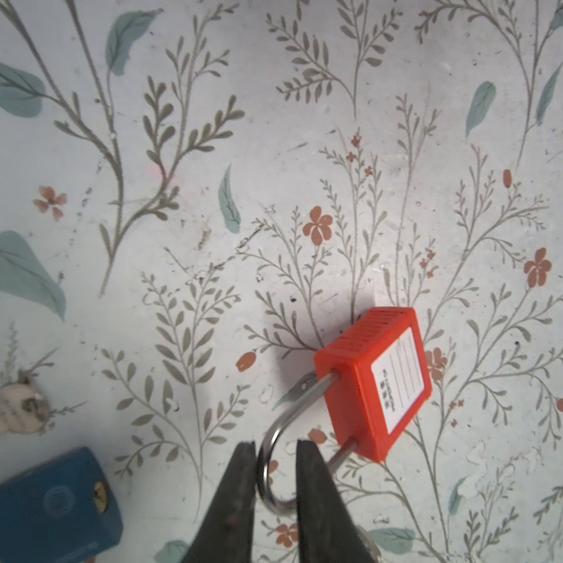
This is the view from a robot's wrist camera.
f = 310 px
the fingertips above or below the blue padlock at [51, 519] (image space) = Above
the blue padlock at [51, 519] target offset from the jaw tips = Left by 7.9 cm; down by 3.5 cm; forward by 0.4 cm
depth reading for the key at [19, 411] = 11.8 cm
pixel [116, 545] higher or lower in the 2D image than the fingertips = Lower
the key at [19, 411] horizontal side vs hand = Left
